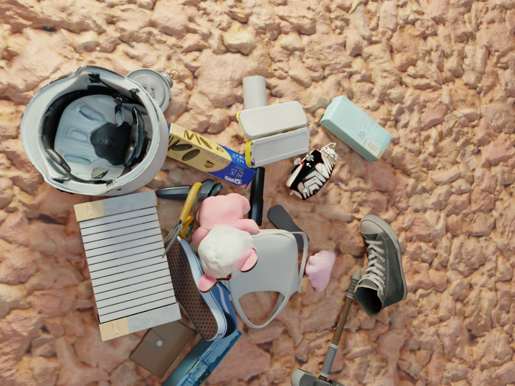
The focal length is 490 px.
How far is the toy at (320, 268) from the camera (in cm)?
115.6
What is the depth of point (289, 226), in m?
1.153
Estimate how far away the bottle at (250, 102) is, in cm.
111.5
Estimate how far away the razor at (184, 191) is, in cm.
106.4
